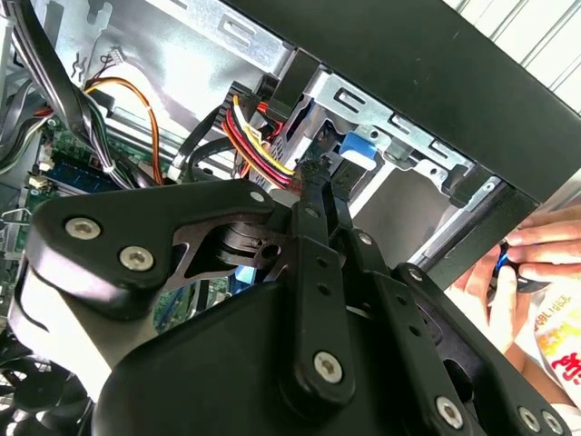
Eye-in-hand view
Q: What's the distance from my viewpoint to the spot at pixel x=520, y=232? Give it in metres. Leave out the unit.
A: 0.369
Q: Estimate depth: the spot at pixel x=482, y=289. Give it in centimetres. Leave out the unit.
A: 38.1
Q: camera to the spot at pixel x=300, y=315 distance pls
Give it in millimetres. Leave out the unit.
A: 72
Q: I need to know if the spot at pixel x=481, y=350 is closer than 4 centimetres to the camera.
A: No
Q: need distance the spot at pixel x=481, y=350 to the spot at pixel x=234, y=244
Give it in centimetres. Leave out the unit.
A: 7.4
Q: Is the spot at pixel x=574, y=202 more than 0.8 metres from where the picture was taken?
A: No
